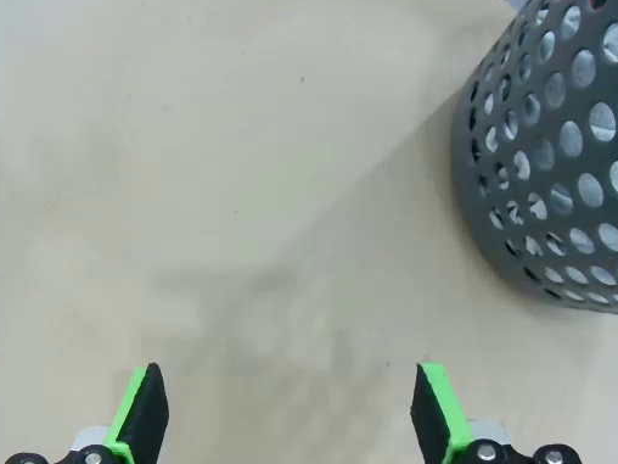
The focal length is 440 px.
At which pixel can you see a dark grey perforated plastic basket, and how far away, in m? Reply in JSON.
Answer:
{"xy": [589, 155], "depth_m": 0.153}

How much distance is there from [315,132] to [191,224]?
0.311 feet

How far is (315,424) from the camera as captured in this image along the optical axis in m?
0.241

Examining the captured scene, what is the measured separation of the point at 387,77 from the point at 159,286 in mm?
201

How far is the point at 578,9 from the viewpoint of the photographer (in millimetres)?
140

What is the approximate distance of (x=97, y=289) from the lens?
0.227m

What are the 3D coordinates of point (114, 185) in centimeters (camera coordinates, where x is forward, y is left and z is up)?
(23.8, 11.2, 2.8)

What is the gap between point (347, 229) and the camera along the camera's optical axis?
0.866ft

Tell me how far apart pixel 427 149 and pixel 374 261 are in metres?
0.086

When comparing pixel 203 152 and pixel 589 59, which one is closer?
pixel 589 59

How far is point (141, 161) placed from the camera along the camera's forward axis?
0.244 m

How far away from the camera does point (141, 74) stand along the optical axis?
25.2cm

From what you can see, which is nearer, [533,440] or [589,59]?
[589,59]

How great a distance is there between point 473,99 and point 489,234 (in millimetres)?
85

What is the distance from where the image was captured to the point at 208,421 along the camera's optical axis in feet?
0.750

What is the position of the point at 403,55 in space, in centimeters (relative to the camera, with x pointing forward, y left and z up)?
(29.4, -6.8, 12.6)

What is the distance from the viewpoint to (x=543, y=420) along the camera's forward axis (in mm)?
276

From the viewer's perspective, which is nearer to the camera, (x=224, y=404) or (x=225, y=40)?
(x=224, y=404)
